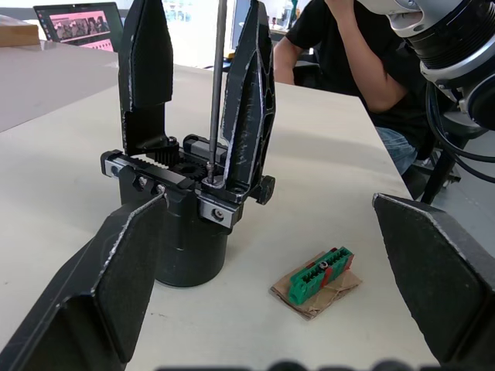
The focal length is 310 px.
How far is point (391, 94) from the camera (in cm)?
83.5
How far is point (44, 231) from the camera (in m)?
0.184
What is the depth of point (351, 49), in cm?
80.9
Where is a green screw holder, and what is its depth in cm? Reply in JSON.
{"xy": [306, 282], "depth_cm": 17.0}
